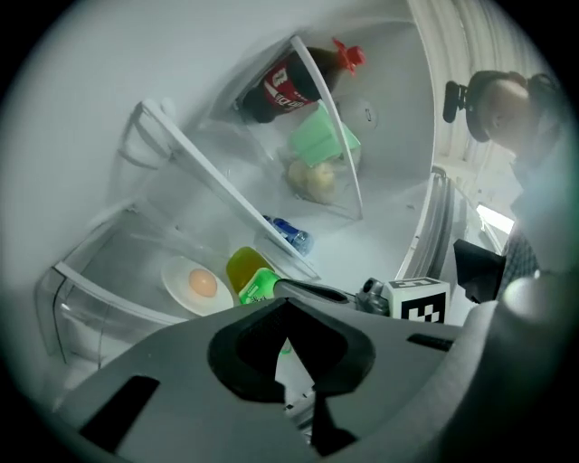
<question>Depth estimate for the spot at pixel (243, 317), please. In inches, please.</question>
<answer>3in</answer>
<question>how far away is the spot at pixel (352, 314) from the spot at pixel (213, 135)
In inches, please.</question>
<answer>17in</answer>
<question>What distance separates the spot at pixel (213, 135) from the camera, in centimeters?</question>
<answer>29cm</answer>
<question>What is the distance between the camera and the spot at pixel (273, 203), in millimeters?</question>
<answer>489mm</answer>
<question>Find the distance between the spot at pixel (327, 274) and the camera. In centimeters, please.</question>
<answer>33cm</answer>
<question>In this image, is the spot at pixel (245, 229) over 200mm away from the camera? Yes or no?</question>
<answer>yes</answer>
